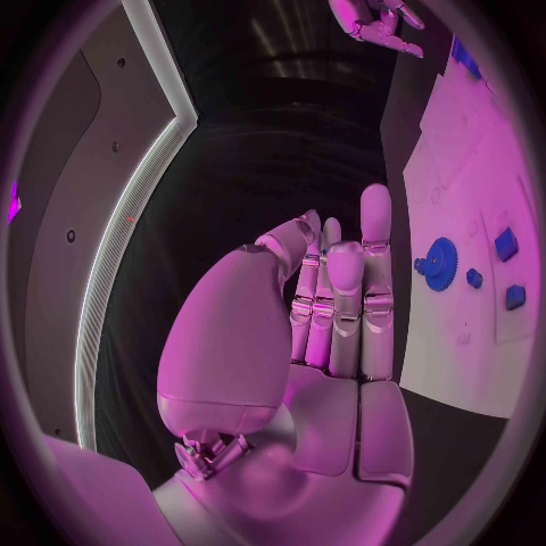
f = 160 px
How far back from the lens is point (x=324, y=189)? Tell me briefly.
Point (x=324, y=189) appears at a camera distance of 0.671 m.
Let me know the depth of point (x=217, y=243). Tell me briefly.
The camera sees point (x=217, y=243) at a depth of 0.714 m.
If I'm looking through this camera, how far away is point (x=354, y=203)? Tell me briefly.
The distance between the lens and point (x=354, y=203) is 0.629 m.
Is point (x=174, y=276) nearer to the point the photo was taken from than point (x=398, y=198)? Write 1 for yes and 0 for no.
0
